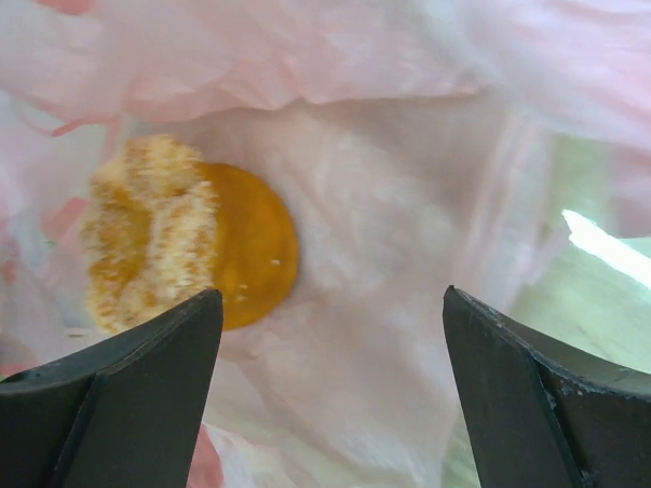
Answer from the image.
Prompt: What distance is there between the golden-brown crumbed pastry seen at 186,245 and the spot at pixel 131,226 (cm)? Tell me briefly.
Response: Roughly 5 centimetres.

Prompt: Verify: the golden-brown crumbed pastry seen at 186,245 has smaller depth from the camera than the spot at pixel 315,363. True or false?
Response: true

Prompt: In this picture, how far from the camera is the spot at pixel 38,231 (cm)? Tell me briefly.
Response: 39 centimetres, roughly.

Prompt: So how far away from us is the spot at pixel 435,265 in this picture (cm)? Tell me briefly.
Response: 25 centimetres, roughly.

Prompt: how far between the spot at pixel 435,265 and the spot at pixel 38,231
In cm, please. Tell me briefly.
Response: Around 36 centimetres.

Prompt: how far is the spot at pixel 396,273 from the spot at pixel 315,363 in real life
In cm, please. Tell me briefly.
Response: Roughly 8 centimetres in a straight line.

